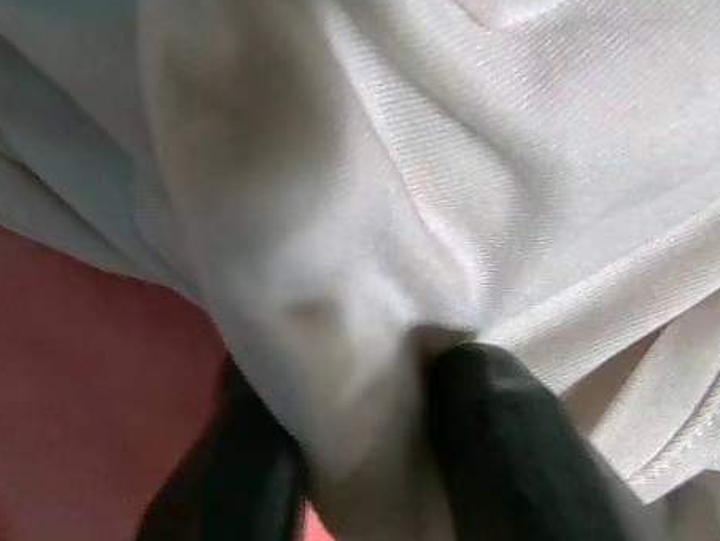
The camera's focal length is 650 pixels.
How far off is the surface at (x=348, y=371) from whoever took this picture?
7.1 centimeters

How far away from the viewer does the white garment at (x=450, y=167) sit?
7.7 centimeters

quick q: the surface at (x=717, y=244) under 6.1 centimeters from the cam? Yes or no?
no

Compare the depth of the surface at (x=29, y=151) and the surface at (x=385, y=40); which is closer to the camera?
the surface at (x=385, y=40)

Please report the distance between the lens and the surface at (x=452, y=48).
7.1 centimeters

